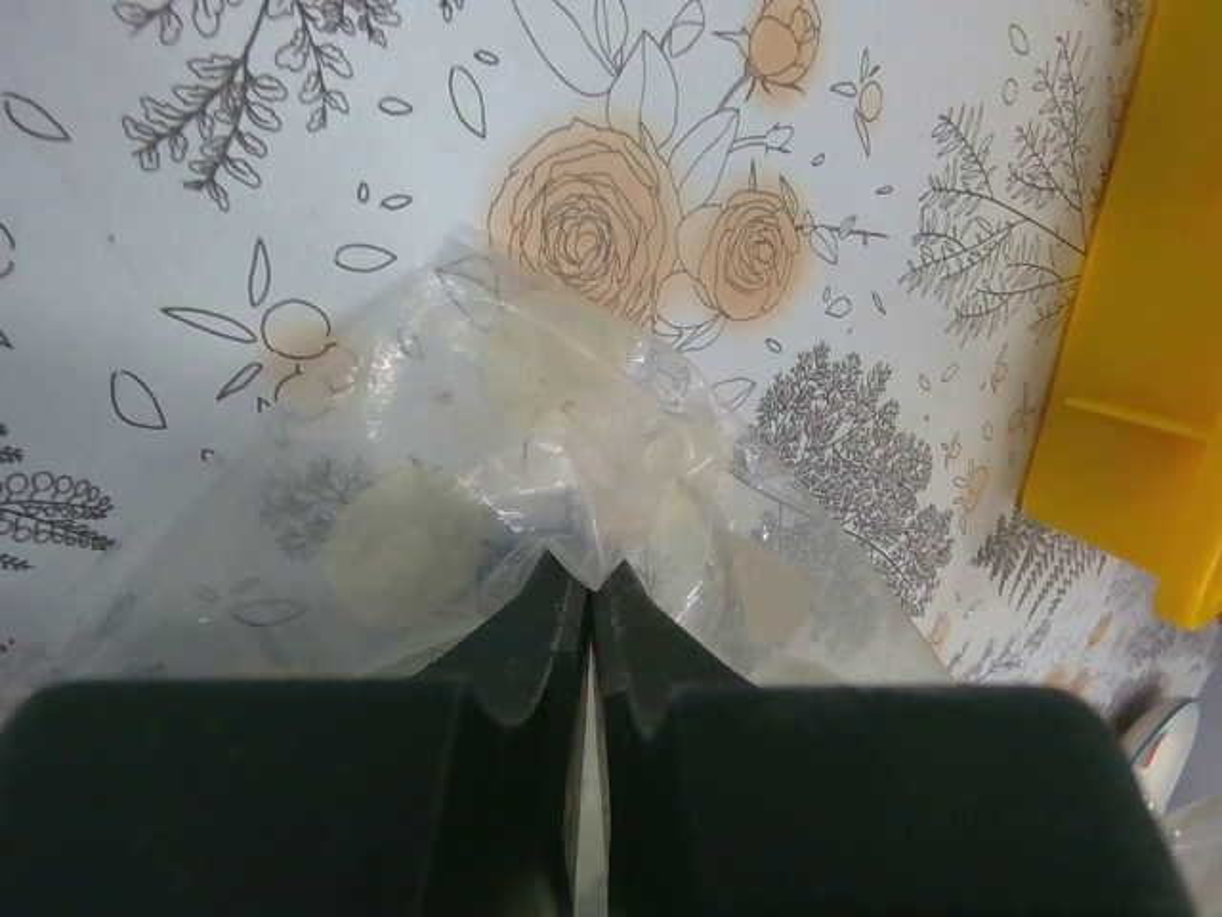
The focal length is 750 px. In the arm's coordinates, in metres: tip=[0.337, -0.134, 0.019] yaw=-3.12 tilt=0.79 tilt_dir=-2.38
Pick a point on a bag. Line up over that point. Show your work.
Bag: pixel (554, 449)
Spot straight below the gripper: (576, 548)
Error right in the image: about -0.006 m
Error up in the image: about 0.023 m
Image right, in the arm's axes = (cos(yaw), sin(yaw)) = (cos(-3.12), sin(-3.12)) = (-1.000, -0.022)
Image up, in the arm's axes = (-sin(yaw), cos(yaw)) = (0.022, -1.000)
Move = error right * image right + error up * image up = -0.006 * (-1.000, -0.022) + 0.023 * (0.022, -1.000) = (0.007, -0.023) m
New position = tip + move = (0.337, -0.134) + (0.007, -0.023) = (0.344, -0.157) m
Length of the move = sqrt(0.007^2 + (-0.023)^2) = 0.024 m
Lined up before moving (within 0.02 m)? 0.024 >= 0.02, so no
